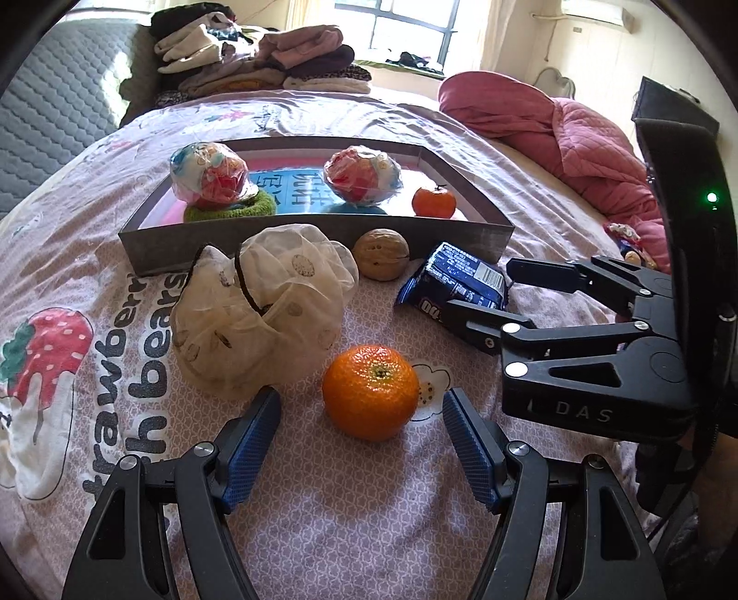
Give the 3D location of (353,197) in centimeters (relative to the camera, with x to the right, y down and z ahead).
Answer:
(-0.9, -9.6, 21.5)

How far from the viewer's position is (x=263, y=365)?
10.8 centimetres

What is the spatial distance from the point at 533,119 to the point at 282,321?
3.048ft

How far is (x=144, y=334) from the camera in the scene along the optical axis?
0.122 metres

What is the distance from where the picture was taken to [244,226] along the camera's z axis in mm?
155

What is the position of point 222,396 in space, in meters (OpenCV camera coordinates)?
(-0.063, 0.036, 0.112)

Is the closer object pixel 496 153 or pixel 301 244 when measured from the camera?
pixel 301 244

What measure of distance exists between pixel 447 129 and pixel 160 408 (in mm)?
744

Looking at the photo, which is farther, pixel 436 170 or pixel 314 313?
pixel 436 170

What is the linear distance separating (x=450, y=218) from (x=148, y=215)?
0.841ft

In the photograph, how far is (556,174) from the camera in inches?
22.89

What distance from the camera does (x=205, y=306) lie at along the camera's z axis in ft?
0.329

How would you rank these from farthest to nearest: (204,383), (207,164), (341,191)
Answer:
(341,191) → (207,164) → (204,383)

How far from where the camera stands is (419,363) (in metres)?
0.143

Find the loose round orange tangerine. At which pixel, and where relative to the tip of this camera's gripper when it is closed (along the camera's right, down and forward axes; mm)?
(370, 391), offset (2, -7, -27)

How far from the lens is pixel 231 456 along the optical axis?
7.0 cm

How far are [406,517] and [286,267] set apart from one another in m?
0.111

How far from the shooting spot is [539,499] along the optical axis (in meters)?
0.051
